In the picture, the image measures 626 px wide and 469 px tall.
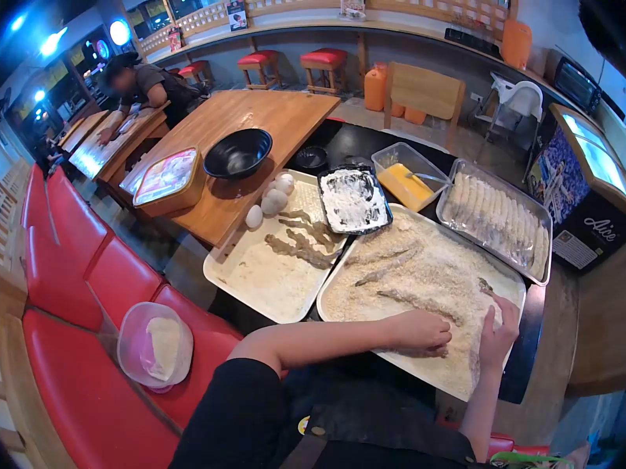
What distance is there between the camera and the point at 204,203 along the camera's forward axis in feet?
1.72

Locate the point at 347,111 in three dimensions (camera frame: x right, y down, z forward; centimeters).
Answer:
(32.8, -119.4, 208.8)

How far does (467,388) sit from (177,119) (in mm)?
1692

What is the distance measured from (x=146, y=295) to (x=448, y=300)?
3.295ft

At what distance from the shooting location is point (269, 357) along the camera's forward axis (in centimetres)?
28.9

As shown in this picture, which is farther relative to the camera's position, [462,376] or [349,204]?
[349,204]

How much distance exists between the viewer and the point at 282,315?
0.44 m

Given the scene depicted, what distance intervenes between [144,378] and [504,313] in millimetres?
950

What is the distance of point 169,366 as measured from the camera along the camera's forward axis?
1.829 feet

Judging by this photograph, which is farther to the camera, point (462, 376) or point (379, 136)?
point (379, 136)

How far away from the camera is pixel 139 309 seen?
2.156 feet

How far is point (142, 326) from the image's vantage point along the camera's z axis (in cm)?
63.4

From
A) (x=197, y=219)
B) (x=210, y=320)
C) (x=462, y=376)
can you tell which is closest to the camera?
(x=462, y=376)

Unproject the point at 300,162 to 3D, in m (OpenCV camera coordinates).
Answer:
(-0.034, -0.194, 0.629)

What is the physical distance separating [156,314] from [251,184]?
0.54m

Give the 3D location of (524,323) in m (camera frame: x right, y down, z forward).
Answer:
(0.472, 0.187, 0.345)

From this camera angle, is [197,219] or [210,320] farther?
[210,320]

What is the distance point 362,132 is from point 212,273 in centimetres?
61.9

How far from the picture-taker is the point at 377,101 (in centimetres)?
181.3

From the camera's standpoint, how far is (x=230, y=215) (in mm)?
495

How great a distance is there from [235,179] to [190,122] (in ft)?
1.64

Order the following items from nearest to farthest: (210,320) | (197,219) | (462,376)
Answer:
(462,376)
(197,219)
(210,320)

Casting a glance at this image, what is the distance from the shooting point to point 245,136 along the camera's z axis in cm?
54.6
